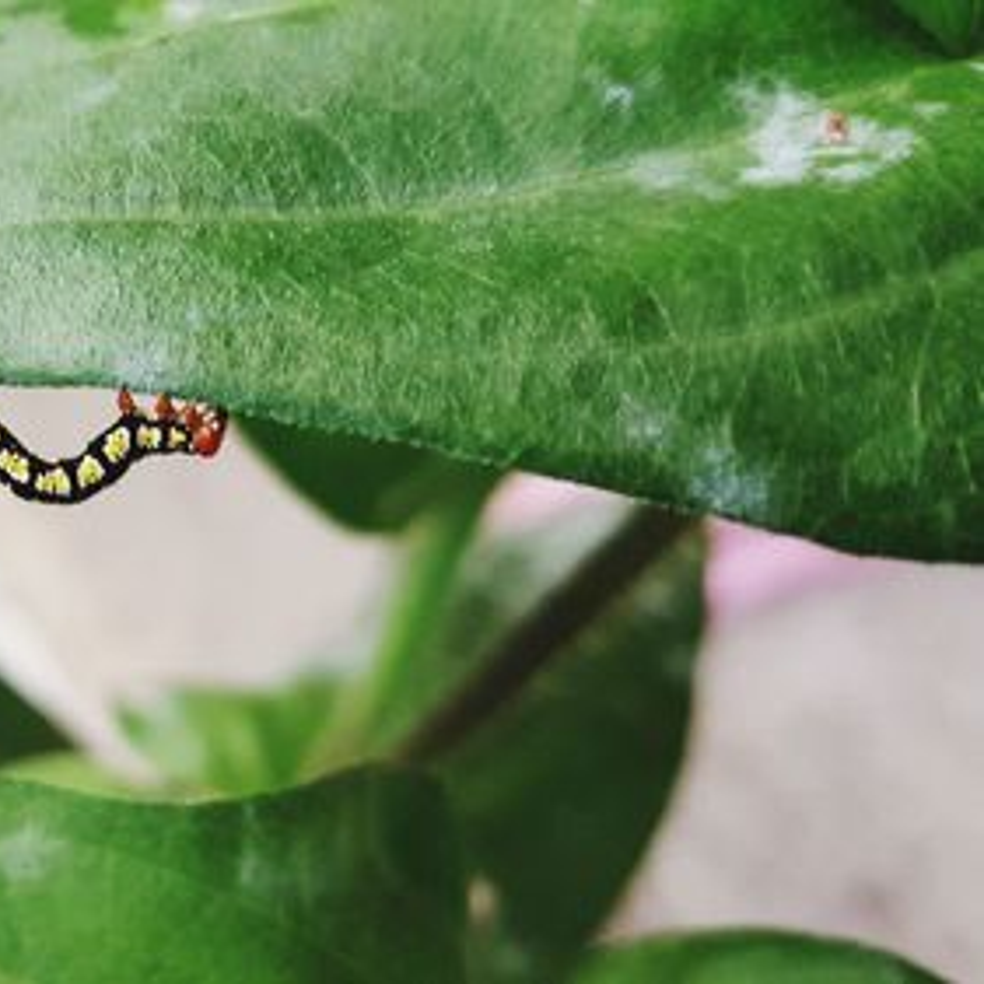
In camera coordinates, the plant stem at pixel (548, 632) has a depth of 20.3 cm.
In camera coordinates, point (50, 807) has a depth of 15.7 cm.
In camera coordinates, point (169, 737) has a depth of 24.7 cm.
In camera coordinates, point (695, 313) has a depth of 14.2 cm.
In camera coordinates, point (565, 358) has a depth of 14.2 cm.
